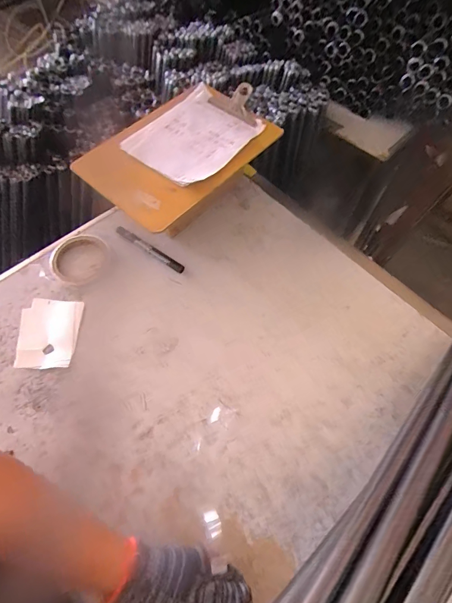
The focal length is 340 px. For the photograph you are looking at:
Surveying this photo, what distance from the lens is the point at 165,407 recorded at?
0.457m

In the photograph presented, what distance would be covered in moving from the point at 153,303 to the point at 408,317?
40.1 cm

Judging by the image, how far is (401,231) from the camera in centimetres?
104.6

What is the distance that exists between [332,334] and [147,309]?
0.951 ft

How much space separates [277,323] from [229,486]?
0.770 feet

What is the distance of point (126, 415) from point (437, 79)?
0.781 m

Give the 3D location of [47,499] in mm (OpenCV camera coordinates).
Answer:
(-163, 181, 306)

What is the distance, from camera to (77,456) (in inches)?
16.96

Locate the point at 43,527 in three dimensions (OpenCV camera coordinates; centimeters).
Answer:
(-16.0, 19.8, 29.4)

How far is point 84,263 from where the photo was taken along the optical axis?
21.64 inches

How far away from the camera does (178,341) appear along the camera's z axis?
1.647ft

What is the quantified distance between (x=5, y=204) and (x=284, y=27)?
2.412 ft

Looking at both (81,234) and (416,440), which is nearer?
(416,440)

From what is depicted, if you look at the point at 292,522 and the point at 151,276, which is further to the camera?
the point at 151,276

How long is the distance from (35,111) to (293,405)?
0.835 meters

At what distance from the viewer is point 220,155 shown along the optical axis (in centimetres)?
51.2

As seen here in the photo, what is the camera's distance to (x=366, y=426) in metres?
0.455

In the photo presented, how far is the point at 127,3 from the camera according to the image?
864 mm

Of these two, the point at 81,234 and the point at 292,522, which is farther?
the point at 81,234

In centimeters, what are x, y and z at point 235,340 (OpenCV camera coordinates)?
(1.4, 5.9, 50.5)

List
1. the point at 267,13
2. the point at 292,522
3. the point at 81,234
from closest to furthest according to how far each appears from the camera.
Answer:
the point at 292,522
the point at 81,234
the point at 267,13

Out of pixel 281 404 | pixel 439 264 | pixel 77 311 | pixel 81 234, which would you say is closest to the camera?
pixel 281 404

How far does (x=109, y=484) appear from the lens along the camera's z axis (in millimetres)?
416
